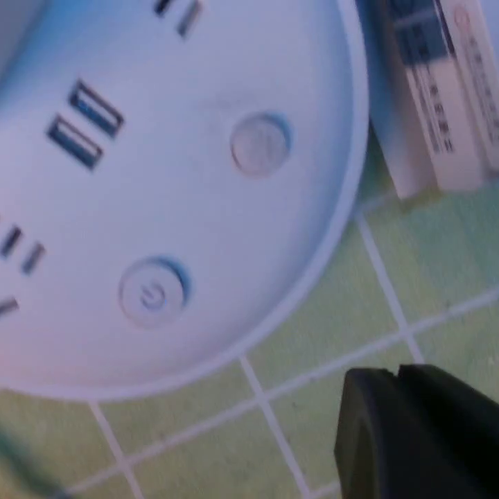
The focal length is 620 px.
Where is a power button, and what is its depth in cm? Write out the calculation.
Position in the image: (152, 286)
Edge pixels: (139, 263), (164, 324)
Span in pixels = √((164 - 139)² + (324 - 263)²) = 66 px
Physical span ≈ 1.6 cm
Depth = focal length × physical span / span in pixels = 620 × 1.6 / 66 = 15.0 cm
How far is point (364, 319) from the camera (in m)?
0.18
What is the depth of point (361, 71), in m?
0.15
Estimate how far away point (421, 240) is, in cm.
17.8
